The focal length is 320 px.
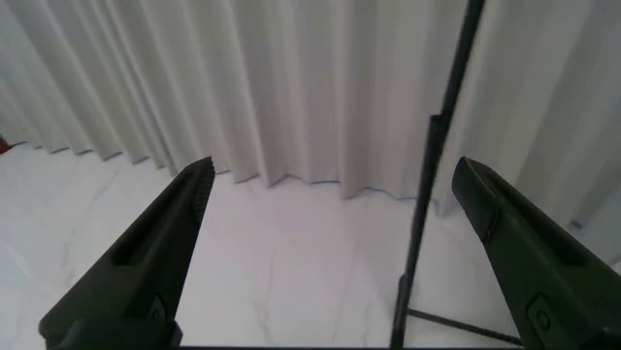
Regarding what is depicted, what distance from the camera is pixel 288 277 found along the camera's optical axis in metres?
1.134

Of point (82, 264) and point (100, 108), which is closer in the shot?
point (82, 264)

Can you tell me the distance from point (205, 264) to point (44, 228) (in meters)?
0.840

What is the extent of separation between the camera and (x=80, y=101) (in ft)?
5.266

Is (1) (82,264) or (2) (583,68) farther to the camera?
(1) (82,264)

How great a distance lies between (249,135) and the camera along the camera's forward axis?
1.436 meters

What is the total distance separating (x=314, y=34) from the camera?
42.39 inches

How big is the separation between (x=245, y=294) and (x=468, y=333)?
72.0 centimetres

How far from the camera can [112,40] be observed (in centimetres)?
126.7

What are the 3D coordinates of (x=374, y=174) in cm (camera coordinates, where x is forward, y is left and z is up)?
(142.0, -30.0, 1.4)

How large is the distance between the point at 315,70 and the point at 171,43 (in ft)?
1.900

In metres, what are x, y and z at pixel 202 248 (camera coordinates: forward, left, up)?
(1.262, 0.425, -0.285)

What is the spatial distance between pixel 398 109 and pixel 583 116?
580 millimetres

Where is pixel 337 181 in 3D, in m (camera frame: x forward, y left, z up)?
(1.507, -0.141, -0.018)

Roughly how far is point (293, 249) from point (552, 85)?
1.021 metres

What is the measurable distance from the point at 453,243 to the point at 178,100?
1.286 metres

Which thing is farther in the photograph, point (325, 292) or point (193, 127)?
point (193, 127)

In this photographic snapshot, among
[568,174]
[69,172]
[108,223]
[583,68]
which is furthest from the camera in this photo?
[69,172]

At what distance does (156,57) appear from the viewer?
1.292 metres

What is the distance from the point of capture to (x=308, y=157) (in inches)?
55.68

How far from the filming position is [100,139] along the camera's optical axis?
5.753ft

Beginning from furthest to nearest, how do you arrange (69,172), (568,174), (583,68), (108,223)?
(69,172) > (108,223) > (568,174) > (583,68)

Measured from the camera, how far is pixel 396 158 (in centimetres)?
130.9
